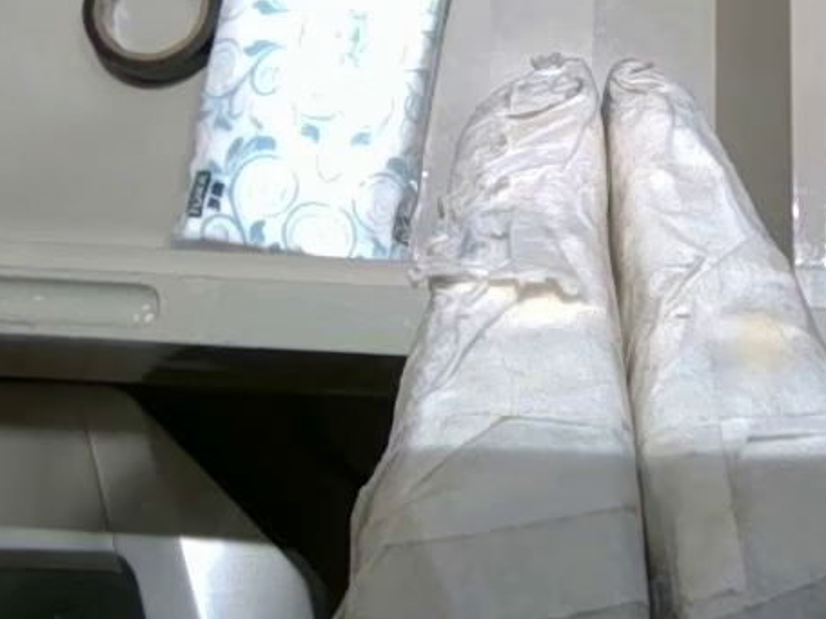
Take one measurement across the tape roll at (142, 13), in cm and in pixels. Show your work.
True size ~ 6.2 cm
Endpoints: (84, 13), (216, 13)
Size in pixels = 216 - 84 = 132 px
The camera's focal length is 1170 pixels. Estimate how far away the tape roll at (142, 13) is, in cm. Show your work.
Depth = focal length * true size / size in pixels = 1170 * 6.2 / 132 = 55.0 cm
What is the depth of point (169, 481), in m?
0.628
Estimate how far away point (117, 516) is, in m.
0.622
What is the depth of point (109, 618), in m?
0.612
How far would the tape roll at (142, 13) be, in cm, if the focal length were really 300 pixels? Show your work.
Depth = focal length * true size / size in pixels = 300 * 6.2 / 132 = 14.1 cm
